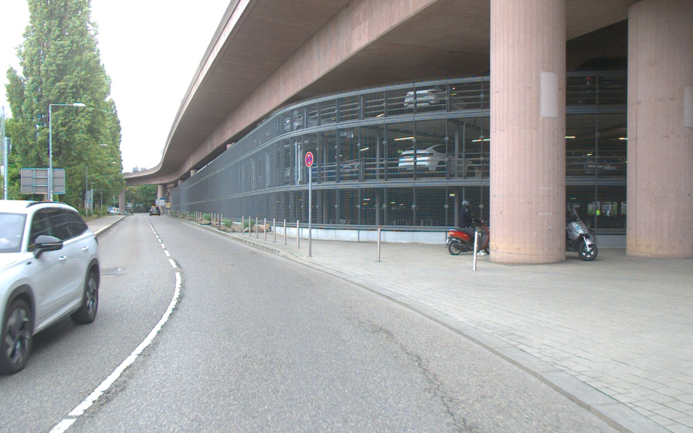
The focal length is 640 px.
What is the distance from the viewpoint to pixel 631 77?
19.3 meters

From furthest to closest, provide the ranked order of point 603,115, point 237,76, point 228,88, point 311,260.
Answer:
point 228,88 → point 237,76 → point 603,115 → point 311,260

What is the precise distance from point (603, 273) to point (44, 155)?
51.8m

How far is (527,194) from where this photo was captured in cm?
1678

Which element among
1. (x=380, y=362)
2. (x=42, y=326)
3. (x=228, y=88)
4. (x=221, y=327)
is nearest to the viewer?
(x=380, y=362)

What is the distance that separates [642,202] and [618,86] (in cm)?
739

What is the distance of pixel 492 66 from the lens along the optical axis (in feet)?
58.0

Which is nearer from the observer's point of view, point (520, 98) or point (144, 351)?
point (144, 351)

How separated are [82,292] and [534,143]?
1212 cm

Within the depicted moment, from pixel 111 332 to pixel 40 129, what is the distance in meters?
53.5

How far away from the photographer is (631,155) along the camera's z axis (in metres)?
19.3

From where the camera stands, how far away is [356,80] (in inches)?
1293

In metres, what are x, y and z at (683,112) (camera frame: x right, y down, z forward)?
(9.57, -2.82, 18.28)

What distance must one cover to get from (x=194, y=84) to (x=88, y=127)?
1091 centimetres

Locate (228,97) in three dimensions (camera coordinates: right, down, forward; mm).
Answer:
(-9626, -9250, 52703)

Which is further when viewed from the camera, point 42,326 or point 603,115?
point 603,115

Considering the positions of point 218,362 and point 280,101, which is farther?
point 280,101

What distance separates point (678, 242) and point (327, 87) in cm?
2085

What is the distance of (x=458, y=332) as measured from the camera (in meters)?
7.86

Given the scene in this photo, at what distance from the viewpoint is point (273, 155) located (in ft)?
119

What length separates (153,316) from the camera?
9.39 m

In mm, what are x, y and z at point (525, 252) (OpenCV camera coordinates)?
(4673, 883, 16774)

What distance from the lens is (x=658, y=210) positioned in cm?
1850
